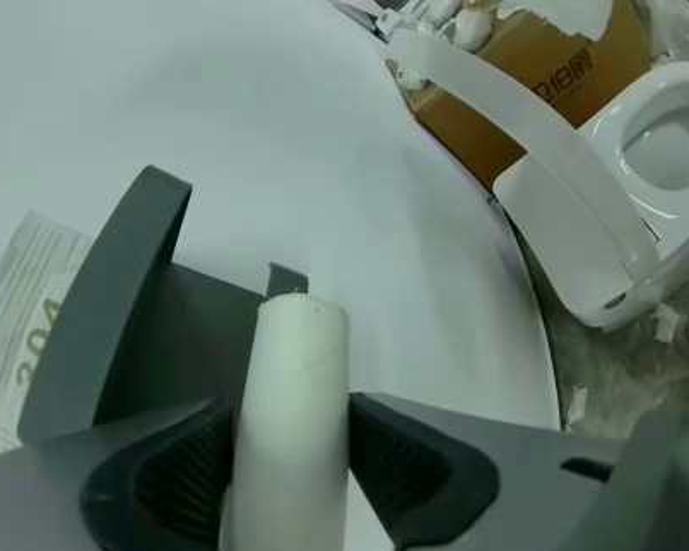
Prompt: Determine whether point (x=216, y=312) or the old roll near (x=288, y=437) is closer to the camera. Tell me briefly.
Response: Should be the old roll near (x=288, y=437).

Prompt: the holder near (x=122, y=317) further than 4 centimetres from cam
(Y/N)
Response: Y

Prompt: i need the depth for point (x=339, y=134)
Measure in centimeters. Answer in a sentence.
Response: The camera is 37.7 centimetres from point (x=339, y=134).

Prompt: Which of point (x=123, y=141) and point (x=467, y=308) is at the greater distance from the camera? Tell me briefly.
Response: Point (x=467, y=308).

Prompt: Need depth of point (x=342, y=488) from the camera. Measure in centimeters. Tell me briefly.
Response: 8.0 centimetres from the camera.

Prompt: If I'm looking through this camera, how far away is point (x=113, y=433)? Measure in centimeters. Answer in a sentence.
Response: I'd say 4.0 centimetres.

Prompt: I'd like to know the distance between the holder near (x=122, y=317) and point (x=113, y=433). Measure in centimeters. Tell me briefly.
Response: About 3.5 centimetres, straight-line.

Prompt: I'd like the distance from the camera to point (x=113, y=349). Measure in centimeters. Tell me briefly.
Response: Somewhere near 5.4 centimetres.

